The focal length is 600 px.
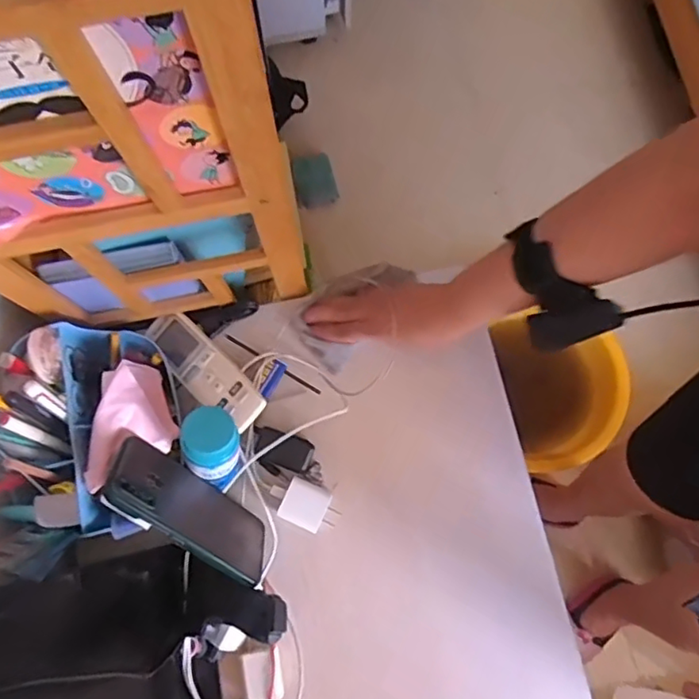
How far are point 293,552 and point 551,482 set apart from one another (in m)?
0.782

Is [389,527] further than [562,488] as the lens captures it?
No

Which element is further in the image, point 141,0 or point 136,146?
point 136,146

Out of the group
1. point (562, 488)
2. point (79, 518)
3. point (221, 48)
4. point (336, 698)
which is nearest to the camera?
point (221, 48)

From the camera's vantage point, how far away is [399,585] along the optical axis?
22.64 inches

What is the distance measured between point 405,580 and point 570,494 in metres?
0.716

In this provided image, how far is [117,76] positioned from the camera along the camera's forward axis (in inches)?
12.11

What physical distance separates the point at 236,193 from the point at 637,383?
3.443 feet

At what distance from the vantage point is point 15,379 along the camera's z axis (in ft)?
1.730

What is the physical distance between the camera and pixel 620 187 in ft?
1.268

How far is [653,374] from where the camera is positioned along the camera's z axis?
1.196 meters

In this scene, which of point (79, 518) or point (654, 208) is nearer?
point (654, 208)

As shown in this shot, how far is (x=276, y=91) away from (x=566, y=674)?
1.245 meters

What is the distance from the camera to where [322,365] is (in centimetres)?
62.2

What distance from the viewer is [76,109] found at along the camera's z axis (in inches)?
12.51

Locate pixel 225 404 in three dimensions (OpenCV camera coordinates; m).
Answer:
(-0.121, 0.054, 0.585)

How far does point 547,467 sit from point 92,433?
0.931 meters

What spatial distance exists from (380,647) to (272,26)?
4.439 ft

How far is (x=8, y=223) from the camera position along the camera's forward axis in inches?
16.24

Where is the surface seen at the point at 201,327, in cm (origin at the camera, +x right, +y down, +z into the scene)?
(-15.5, -2.3, 62.5)

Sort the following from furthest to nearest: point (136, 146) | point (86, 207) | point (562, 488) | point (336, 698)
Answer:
point (562, 488), point (336, 698), point (86, 207), point (136, 146)

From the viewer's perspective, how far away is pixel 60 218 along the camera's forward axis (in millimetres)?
424

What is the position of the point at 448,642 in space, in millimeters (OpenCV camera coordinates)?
(94, 277, 566)
